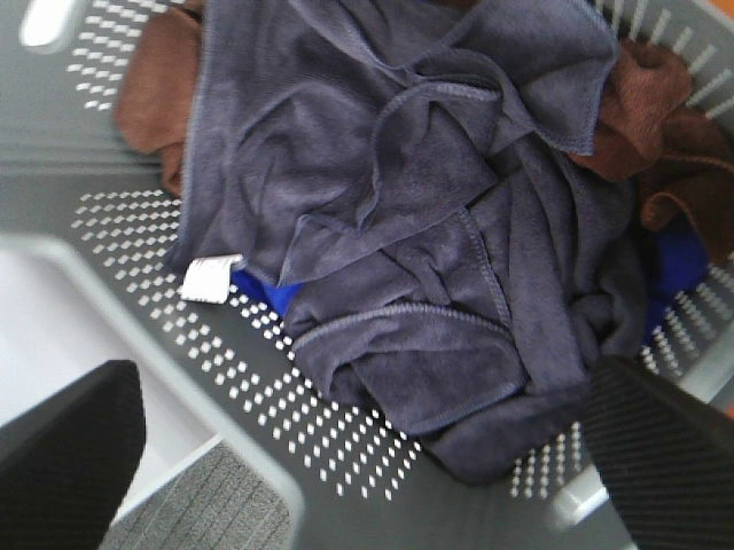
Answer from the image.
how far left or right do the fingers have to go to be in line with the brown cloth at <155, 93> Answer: Left: 0.132 m.
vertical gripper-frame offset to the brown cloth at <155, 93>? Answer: Up: 0.036 m.
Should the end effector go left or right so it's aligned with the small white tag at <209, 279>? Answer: Left.
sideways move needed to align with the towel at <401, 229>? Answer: Right: 0.026 m.
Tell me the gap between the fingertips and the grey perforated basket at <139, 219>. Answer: ~0.289 m.
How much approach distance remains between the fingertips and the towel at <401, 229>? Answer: ~0.223 m.
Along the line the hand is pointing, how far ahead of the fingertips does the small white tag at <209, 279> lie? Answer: ~0.201 m.
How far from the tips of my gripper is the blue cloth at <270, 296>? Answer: ~0.253 m.
